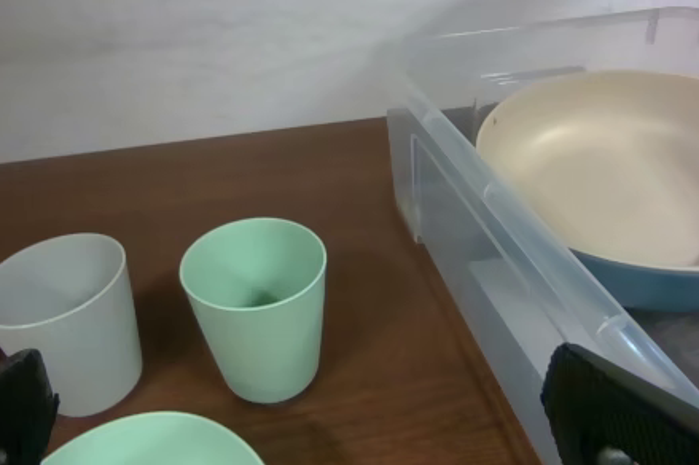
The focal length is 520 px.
The mint-green cup at (255, 263) and the white cup at (53, 300) sit about 124 millimeters from each other.
From one end to the other, the mint-green cup at (255, 263) is roughly 101 millimeters.
The mint-green cup at (255, 263) measures 64 millimeters across.
